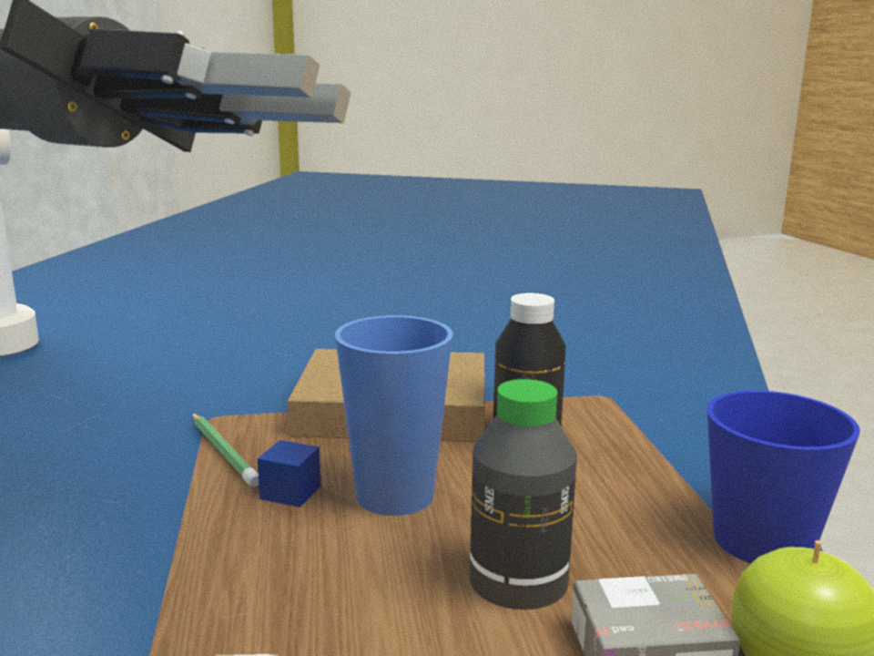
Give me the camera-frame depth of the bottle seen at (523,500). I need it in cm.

42.4

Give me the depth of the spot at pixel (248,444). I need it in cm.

62.5

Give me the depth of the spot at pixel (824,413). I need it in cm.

50.1

